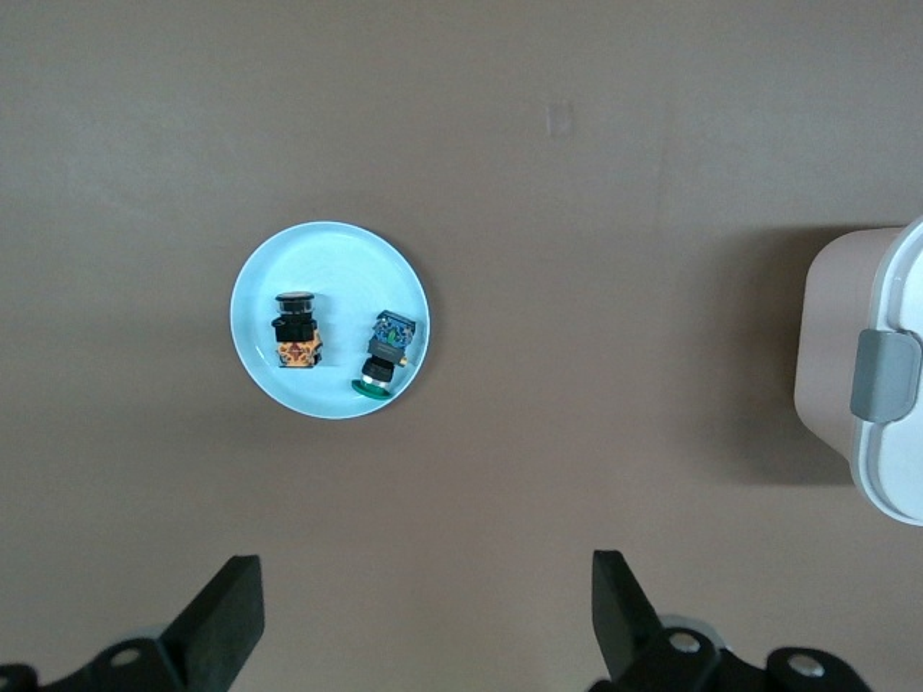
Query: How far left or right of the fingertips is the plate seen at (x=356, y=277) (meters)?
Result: 0.092m left.
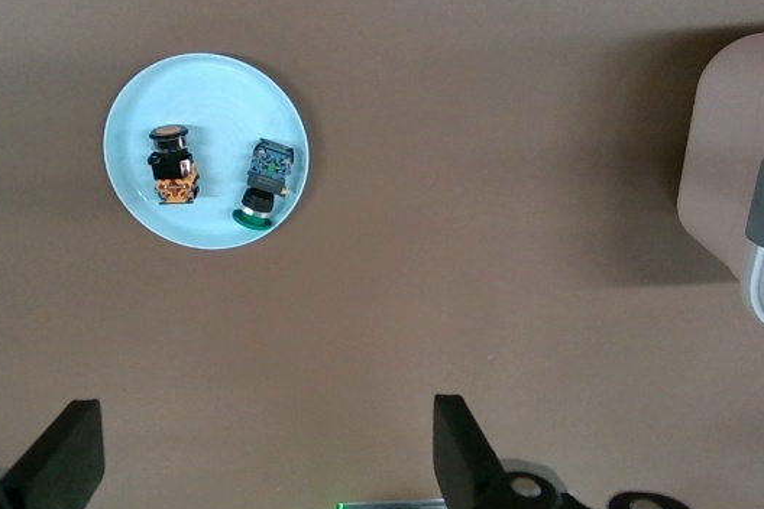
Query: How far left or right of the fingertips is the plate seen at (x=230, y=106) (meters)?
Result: 0.059m left.
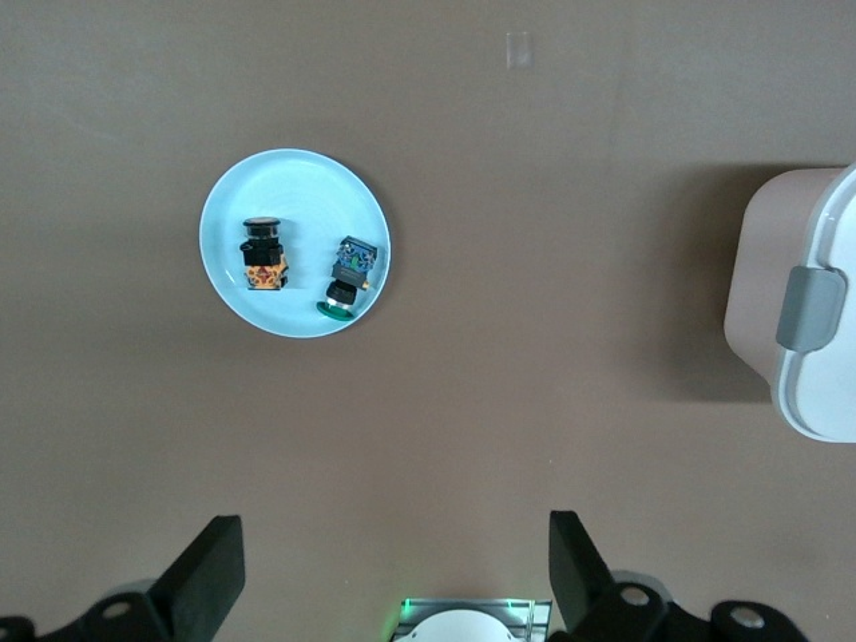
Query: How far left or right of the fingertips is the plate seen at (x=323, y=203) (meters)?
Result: 0.097m left.
